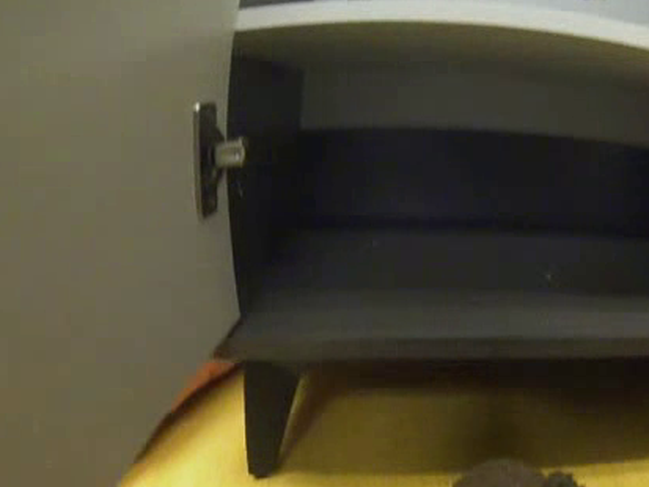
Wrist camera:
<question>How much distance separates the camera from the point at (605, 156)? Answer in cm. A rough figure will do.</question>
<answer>roughly 43 cm</answer>
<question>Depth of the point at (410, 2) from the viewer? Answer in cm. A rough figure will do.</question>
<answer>roughly 22 cm</answer>
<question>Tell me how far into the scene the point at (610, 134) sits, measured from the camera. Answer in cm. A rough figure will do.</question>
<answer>roughly 43 cm</answer>
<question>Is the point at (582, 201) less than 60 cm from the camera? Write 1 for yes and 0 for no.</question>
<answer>1</answer>
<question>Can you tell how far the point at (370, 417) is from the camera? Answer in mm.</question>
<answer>roughly 365 mm</answer>
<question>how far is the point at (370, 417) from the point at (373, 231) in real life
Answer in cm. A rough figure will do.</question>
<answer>roughly 19 cm</answer>
